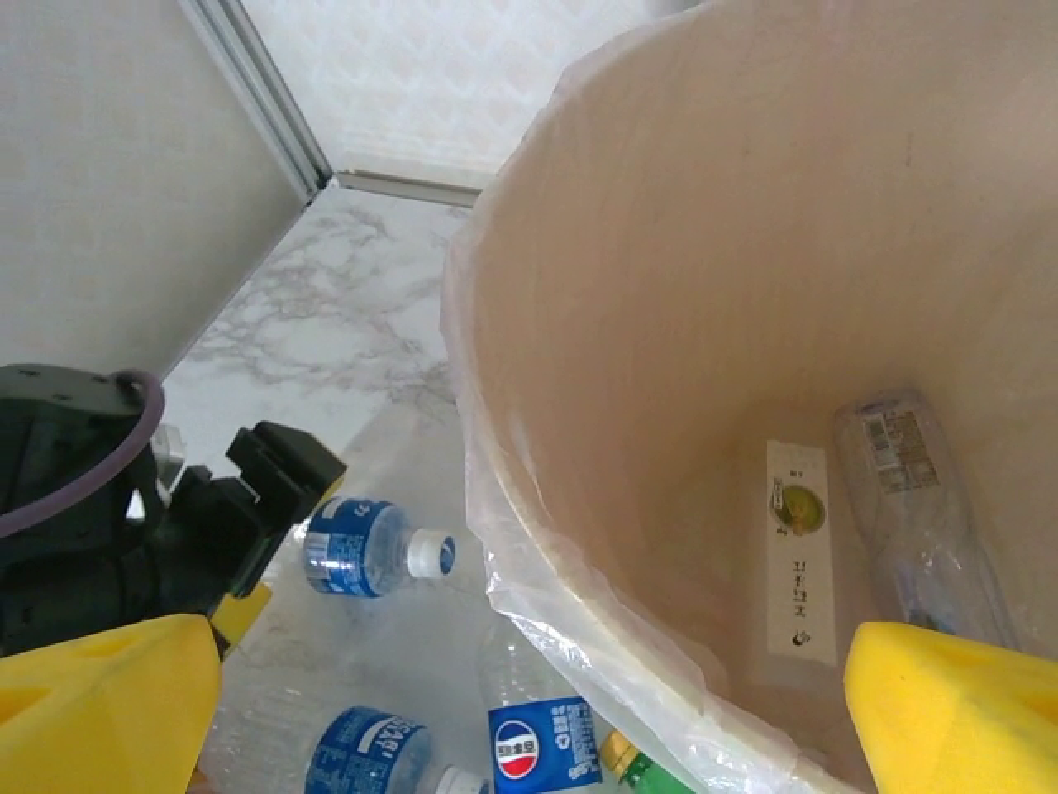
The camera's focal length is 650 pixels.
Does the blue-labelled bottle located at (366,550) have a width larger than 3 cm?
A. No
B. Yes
B
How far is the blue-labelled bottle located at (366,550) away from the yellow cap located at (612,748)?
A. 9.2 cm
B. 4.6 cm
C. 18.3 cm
C
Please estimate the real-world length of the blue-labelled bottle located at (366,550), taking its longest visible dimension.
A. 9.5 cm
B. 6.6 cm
A
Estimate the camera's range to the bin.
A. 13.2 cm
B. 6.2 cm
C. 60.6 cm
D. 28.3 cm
D
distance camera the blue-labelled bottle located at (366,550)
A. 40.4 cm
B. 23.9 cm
A
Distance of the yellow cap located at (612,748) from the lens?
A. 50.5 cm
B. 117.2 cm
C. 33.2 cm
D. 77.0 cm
C
